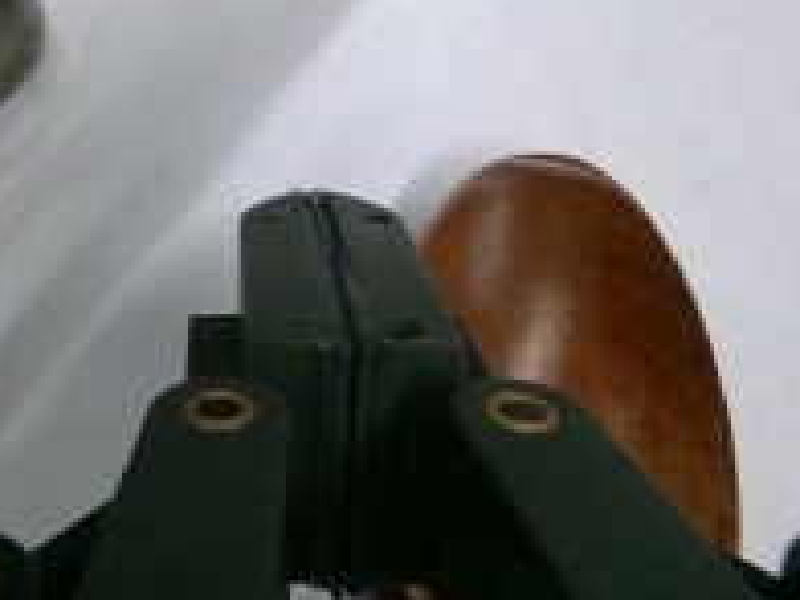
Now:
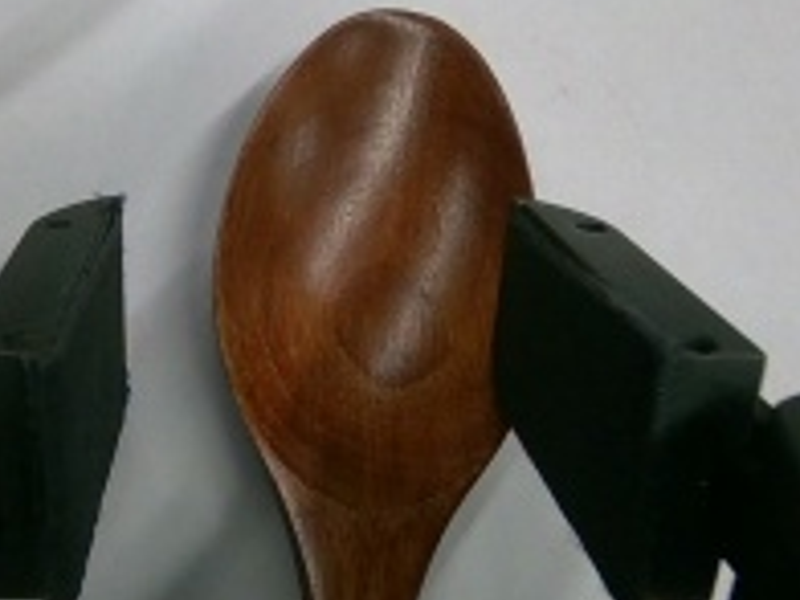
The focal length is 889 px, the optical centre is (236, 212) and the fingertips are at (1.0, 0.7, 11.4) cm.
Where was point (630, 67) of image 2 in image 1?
[771, 147]
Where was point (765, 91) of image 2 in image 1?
out of view
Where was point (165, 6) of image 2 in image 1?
[270, 152]
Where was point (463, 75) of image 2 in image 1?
[613, 215]
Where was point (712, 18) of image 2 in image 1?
out of view
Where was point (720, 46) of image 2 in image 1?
out of view
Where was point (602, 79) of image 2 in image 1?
[743, 166]
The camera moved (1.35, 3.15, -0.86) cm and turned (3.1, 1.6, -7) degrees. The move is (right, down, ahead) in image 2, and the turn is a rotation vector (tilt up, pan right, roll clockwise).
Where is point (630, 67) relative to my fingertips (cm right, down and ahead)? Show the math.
In image 1: (771, 147)
Lens distortion: small
Without the rotation = (771, 147) rotated by (-3.1, -1.6, 7) degrees = (738, 259)
Shift in y = 259 - 67 = 192 px
Pixels from centre = 259 - 212 = 47 px
Depth = (focal length × move down - pixels from centre × move ahead) / shift = (889 × 3.15 - 47 × (-0.86)) / 192 = (2800.35 - (-40.42)) / 192 = 2840.77 / 192 = 14.8 cm
Right of the camera = (x - centre x) × depth / focal length = (630 - 236) × 14.8 / 889 = 6.6 cm
Down from the camera = (y - centre y) × depth / focal length = (67 - 212) × 14.8 / 889 = -2.4 cm
Offset = (right, down, depth) - fingertips = (6.6, -2.4, 14.8) - (1.0, 0.7, 11.4) = (5.6, -3.1, 3.4) cm
Is that point where the fingertips would close? no
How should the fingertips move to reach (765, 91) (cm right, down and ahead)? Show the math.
In image 1: out of view, so can't triangulate
Depth by eye ≈ 14.9 cm
Right of the camera = (x - centre x) × depth / focal length = (765 - 236) × 14.9 / 889 = 8.9 cm
Down from the camera = (y - centre y) × depth / focal length = (91 - 212) × 14.9 / 889 = -2.0 cm
Offset = (right, down, depth) - fingertips = (8.9, -2.0, 14.9) - (1.0, 0.7, 11.4) = (7.9, -2.7, 3.5) cm
Is that point where the fingertips would close? no
